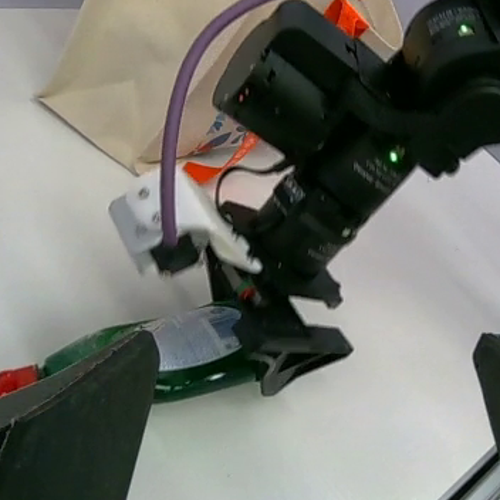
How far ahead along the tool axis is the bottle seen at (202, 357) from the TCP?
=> 116 millimeters.
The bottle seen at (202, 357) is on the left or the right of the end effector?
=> Left.
